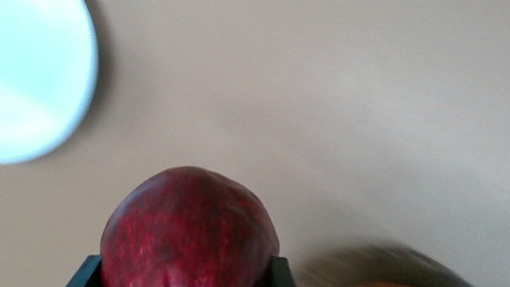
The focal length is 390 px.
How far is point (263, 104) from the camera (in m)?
0.351
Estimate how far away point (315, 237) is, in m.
0.384
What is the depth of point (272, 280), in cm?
14.3
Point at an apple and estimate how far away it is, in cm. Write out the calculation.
Location: (190, 241)
Edge pixels: (101, 271), (268, 271)
Size in the image = 268 − 101 = 167 px
Actual size ≈ 5.8 cm
Distance = focal length × actual size / size in the image = 390 × 5.8 / 167 = 13.5 cm
